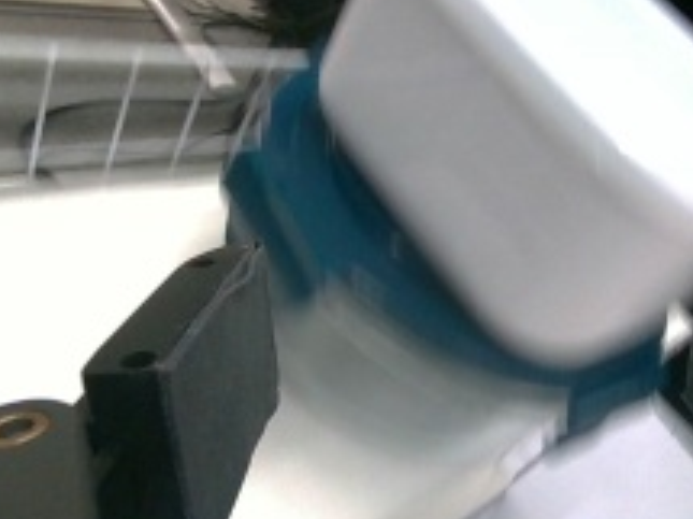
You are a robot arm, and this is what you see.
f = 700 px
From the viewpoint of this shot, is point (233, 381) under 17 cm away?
Yes
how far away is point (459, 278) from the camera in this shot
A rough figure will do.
Depth: 19 cm.
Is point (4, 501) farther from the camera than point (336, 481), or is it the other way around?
Point (336, 481).
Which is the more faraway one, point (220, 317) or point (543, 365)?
I think point (543, 365).
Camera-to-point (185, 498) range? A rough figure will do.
It's about 8 cm away.
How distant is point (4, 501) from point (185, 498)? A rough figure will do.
I'd say 2 cm.
